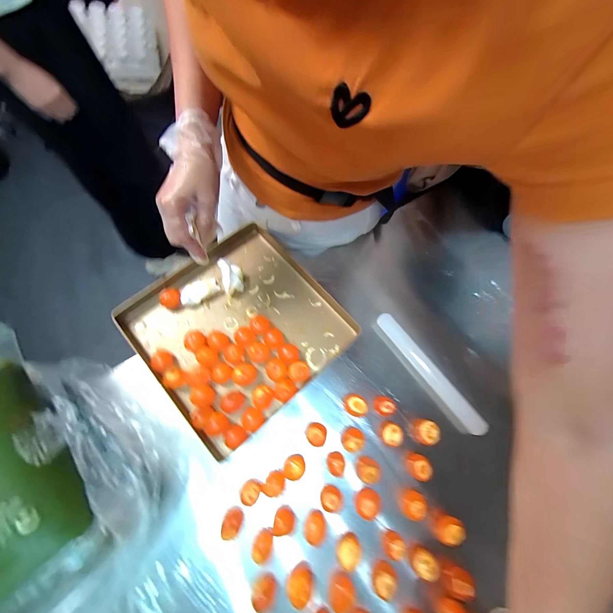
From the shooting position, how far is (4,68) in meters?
0.591

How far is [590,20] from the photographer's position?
97mm

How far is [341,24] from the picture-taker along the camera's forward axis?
15.0 cm

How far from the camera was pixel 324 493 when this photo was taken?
35.9 cm

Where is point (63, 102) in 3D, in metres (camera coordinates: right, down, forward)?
(-0.623, -0.523, 0.687)

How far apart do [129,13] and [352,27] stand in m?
2.044

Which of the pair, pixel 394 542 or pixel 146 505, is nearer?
pixel 146 505

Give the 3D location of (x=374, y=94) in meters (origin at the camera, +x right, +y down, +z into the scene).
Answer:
(0.040, -0.126, 0.159)

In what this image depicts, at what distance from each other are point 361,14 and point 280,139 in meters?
0.126

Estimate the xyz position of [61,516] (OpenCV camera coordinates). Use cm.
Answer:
(-23.2, 19.9, 25.3)

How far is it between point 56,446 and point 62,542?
0.285ft

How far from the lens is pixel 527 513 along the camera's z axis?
0.223m

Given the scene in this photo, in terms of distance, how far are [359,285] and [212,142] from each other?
804 mm

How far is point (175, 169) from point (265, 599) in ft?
1.672

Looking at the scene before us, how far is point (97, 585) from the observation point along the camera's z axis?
244 millimetres

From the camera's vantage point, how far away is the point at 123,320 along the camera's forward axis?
413 mm

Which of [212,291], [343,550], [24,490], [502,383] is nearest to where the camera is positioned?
[24,490]

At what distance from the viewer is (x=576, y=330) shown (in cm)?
16.0

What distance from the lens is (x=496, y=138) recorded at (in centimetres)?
13.6

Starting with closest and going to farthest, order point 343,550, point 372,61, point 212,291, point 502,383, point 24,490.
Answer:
point 372,61 → point 24,490 → point 343,550 → point 212,291 → point 502,383

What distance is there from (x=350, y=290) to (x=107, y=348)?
130.7 cm

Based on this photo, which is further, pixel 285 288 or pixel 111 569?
pixel 285 288

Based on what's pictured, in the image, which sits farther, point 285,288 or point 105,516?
point 285,288
